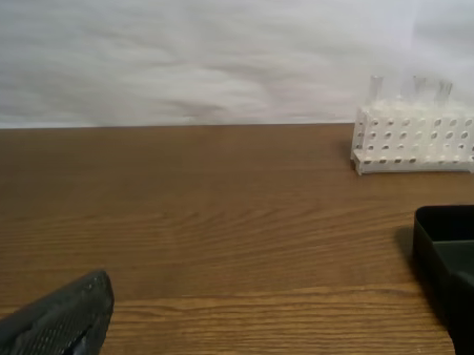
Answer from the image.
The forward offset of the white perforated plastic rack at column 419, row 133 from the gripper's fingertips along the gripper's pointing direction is 37.3 centimetres.
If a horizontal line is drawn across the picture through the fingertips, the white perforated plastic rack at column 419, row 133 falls above it.
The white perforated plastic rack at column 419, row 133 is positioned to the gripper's right.
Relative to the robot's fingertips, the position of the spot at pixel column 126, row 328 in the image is lower.
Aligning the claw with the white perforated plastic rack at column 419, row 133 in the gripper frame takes 18.6 centimetres right and 9.2 centimetres down.
